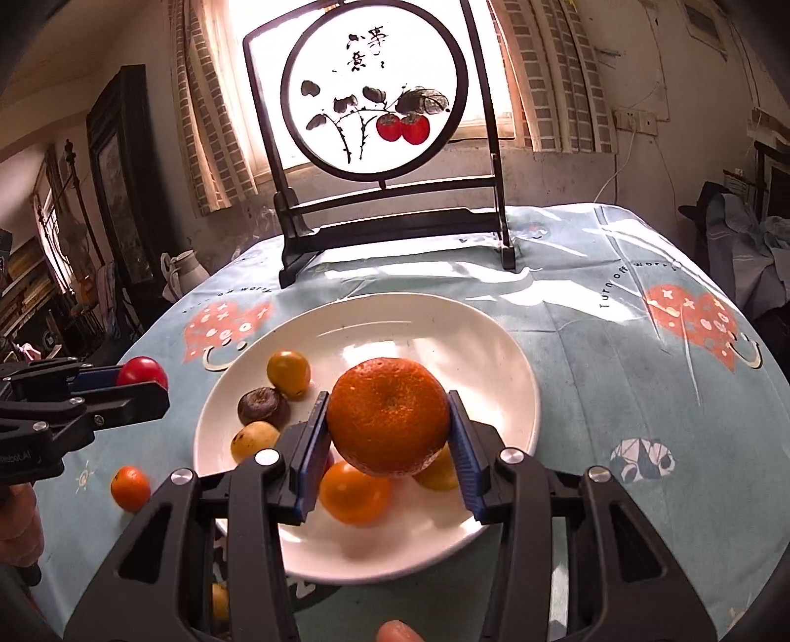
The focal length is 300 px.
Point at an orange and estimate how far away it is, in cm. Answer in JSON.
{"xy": [388, 413], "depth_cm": 9.4}
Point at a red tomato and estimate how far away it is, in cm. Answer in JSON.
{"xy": [415, 128], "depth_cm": 35.0}
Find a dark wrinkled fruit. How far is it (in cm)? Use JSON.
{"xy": [261, 404], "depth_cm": 21.5}
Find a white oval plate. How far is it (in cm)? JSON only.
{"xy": [475, 359], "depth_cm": 23.9}
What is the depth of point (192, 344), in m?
0.356
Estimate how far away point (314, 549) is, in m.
0.134
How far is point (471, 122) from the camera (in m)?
0.813
